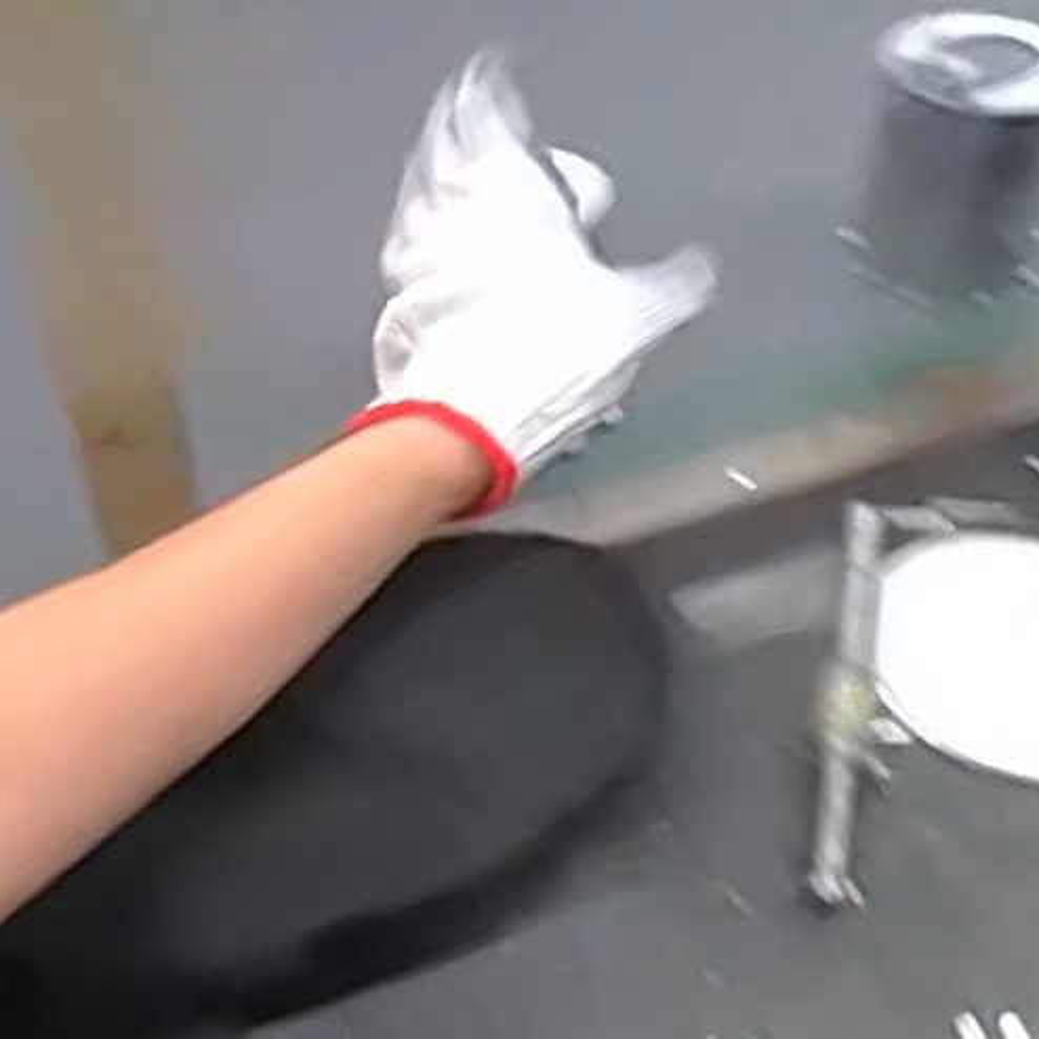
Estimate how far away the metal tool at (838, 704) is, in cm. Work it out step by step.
Edge pixels: (865, 502), (835, 909)
Real size parallel to the image plane ~ 15.8 cm
Apparent size = sqrt((865 - 835)**2 + (909 - 502)**2) = 408 px
Focal length ~ 1570 px
Distance = focal length * real size / apparent size = 1570 * 15.8 / 408 = 60.8 cm
